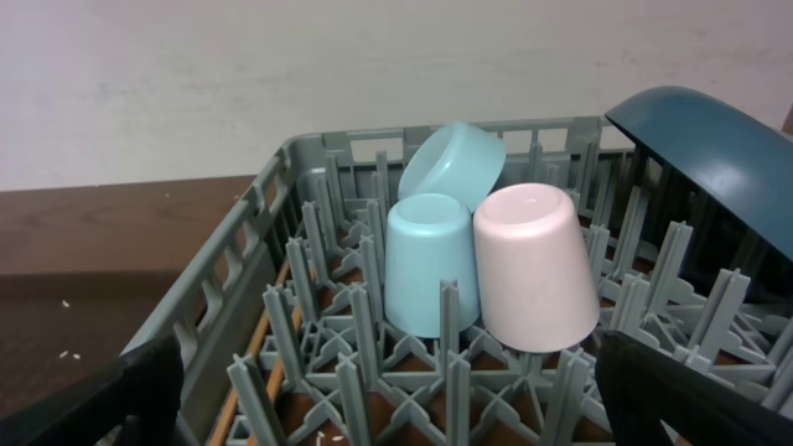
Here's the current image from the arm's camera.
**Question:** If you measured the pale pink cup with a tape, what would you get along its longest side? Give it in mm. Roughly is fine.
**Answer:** 100 millimeters

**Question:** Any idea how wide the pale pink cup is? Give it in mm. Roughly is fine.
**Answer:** 62 millimeters

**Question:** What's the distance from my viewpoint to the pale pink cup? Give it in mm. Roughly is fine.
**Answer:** 217 millimeters

